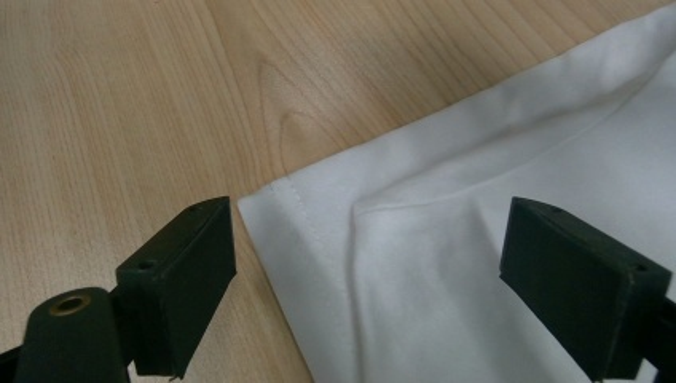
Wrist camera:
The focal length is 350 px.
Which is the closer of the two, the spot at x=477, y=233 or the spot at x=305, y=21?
The spot at x=477, y=233
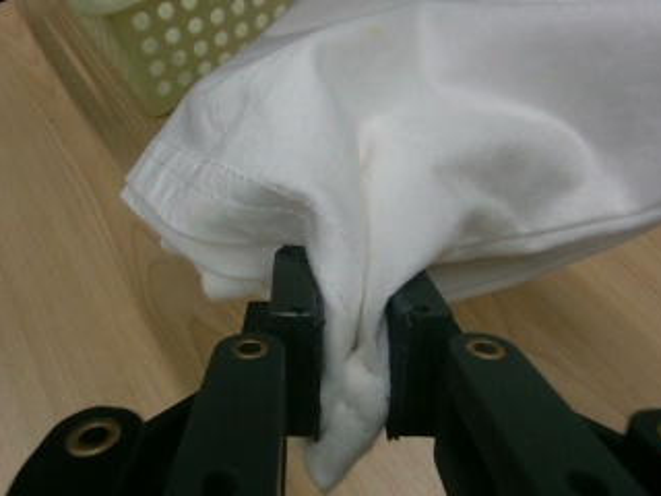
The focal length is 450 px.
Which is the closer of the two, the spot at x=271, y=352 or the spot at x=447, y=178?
The spot at x=271, y=352
